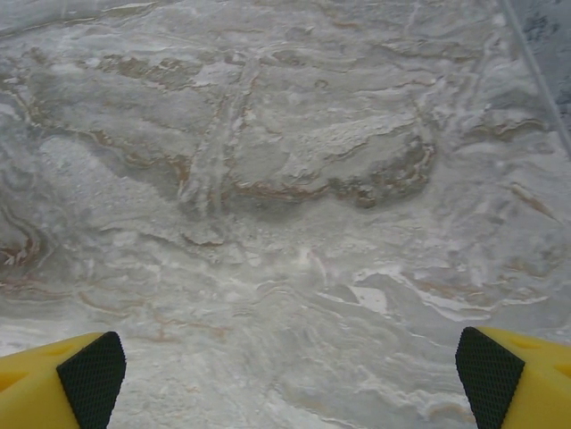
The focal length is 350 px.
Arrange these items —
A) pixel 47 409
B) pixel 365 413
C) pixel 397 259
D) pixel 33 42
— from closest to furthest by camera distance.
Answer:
pixel 47 409
pixel 365 413
pixel 397 259
pixel 33 42

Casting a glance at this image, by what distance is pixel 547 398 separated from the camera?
63 millimetres

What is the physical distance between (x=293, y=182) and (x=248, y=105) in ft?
0.346

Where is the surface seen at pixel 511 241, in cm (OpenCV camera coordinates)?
(21.0, 2.5, 32.2)

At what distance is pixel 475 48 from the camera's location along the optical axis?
0.400 m

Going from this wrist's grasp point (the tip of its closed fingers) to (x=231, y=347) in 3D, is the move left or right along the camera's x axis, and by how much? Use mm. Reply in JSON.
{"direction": "left", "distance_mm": 48}

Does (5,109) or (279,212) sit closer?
(279,212)

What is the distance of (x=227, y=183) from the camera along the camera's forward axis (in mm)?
348

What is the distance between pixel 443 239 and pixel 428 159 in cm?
8.4

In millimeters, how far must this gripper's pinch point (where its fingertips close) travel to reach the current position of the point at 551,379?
56

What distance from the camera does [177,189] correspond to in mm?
347

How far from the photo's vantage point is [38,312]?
0.309 m

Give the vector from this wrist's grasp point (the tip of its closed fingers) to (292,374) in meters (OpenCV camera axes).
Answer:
(0.003, 0.097, 0.195)

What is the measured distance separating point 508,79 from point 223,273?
14.69 inches

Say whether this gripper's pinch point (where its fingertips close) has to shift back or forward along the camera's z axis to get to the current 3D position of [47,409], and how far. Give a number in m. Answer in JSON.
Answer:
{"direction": "back", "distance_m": 0.027}

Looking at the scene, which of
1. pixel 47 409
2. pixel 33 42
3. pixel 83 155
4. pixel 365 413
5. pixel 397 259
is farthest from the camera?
pixel 33 42

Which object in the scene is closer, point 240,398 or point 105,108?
point 240,398

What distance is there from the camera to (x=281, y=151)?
14.14 inches

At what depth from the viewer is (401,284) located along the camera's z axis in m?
0.311

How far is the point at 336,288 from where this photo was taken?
31.1cm

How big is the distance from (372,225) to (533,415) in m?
0.267

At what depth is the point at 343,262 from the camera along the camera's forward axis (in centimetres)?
31.9

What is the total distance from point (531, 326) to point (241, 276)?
0.838ft

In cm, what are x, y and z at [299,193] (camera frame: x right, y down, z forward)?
(1.2, -2.1, 34.3)

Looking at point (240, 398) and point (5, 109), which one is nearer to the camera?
point (240, 398)

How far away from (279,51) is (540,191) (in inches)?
12.33

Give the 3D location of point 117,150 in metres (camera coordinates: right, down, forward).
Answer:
(-0.178, -0.067, 0.364)
